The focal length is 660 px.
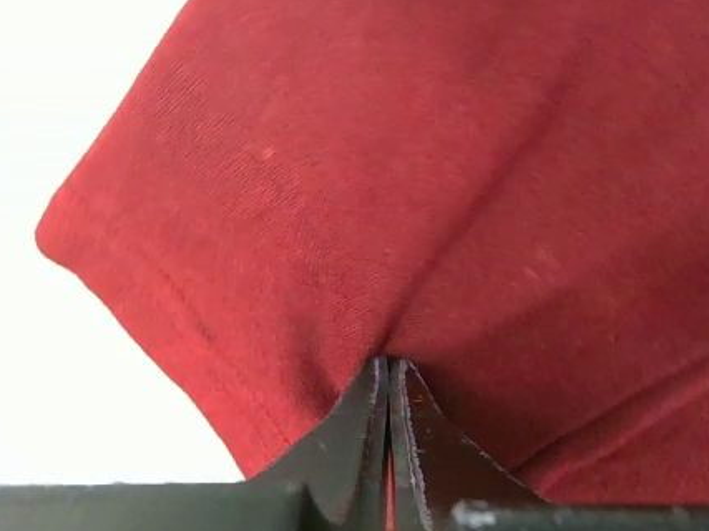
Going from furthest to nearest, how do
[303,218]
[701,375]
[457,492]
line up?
[303,218], [701,375], [457,492]

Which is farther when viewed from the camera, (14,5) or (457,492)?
(14,5)

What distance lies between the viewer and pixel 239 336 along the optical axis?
16.1 centimetres

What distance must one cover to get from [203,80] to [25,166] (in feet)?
0.230

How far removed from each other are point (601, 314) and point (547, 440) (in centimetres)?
3.2

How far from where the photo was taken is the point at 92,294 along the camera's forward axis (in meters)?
0.190

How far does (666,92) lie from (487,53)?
3.1 cm

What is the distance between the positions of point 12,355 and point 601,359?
0.187 m

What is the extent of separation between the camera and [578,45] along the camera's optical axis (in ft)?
0.358

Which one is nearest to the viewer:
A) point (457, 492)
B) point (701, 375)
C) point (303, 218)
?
point (457, 492)

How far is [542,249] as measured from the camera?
4.79 inches

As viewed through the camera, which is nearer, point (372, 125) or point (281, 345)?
point (372, 125)

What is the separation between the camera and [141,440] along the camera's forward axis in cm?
20.9

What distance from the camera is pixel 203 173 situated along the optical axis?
14.9cm

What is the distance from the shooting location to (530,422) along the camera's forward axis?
0.135m

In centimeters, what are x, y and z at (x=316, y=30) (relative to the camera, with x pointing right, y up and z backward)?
(-0.7, 4.5, -12.8)

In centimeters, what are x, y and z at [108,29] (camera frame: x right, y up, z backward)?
(-5.5, 5.3, -15.1)

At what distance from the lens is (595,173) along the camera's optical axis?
0.114m

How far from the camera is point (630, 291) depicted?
117 mm

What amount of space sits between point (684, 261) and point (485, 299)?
0.037 m

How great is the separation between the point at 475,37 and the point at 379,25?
0.019 meters

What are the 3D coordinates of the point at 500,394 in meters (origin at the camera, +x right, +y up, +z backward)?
(0.031, -0.027, -0.135)

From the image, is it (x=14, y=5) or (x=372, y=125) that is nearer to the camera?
(x=372, y=125)
